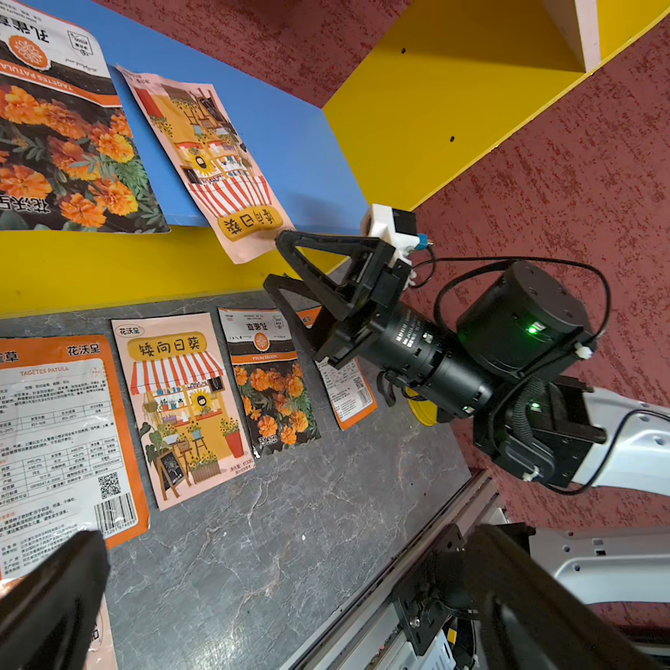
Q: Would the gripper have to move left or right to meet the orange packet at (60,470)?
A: Left
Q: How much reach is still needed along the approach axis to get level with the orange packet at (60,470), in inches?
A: 6.0 inches
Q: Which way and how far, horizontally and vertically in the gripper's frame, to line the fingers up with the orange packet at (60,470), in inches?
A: 6.8 inches left, 5.2 inches down
